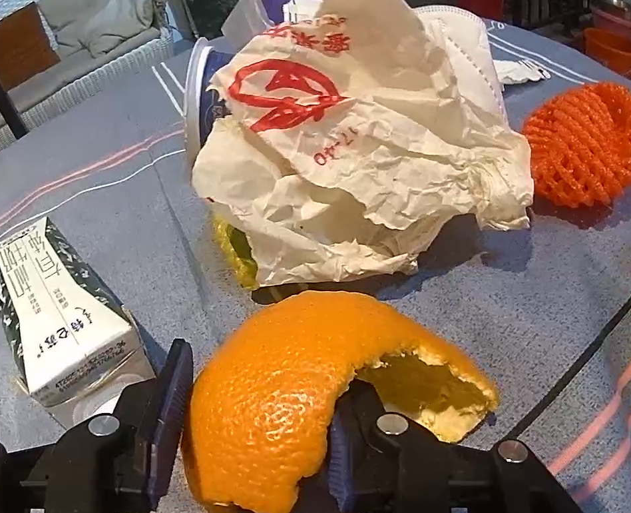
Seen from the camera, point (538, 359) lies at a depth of 0.134 m.
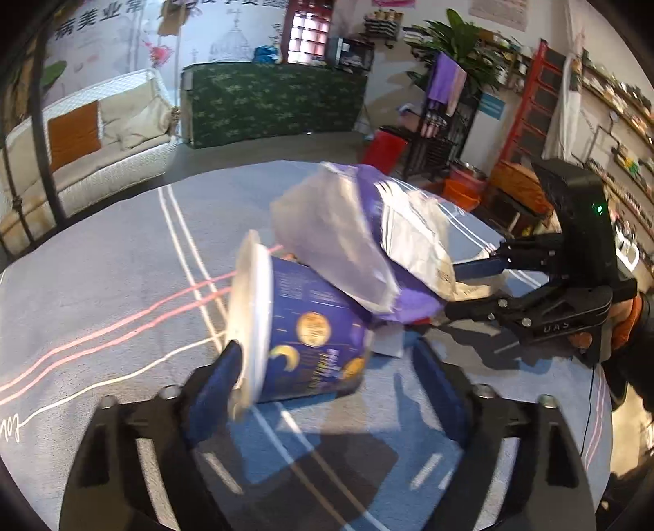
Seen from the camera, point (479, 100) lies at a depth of 1.548 m.
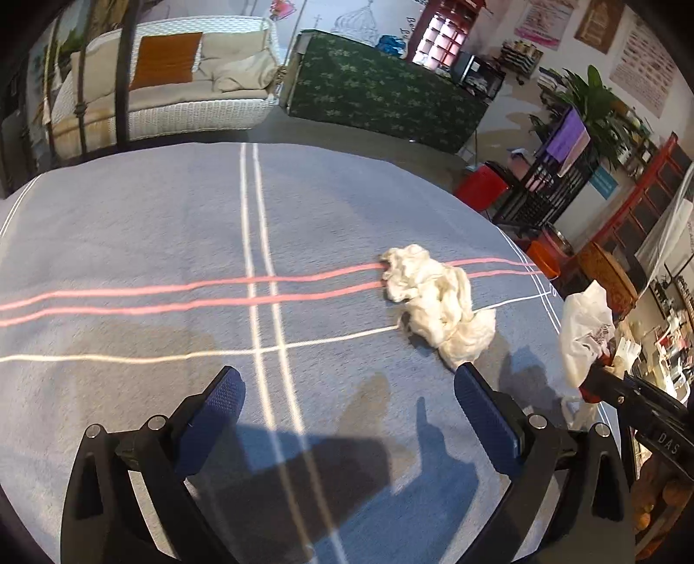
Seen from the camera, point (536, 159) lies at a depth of 1.025 m.
